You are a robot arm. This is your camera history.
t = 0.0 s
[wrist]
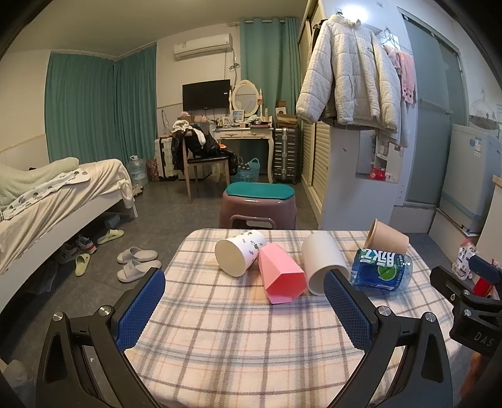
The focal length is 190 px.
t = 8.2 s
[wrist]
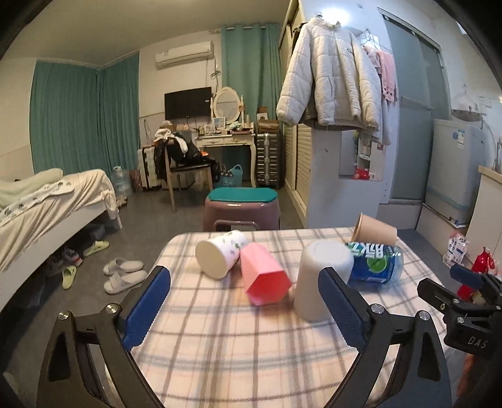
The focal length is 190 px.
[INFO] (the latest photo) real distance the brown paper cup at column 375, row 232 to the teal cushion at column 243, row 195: 62.2 cm
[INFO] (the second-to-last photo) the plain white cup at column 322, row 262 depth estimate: 26.8 cm
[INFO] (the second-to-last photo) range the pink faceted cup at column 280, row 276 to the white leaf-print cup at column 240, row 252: 8.5 cm
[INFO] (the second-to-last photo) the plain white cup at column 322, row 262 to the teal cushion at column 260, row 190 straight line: 62.5 cm
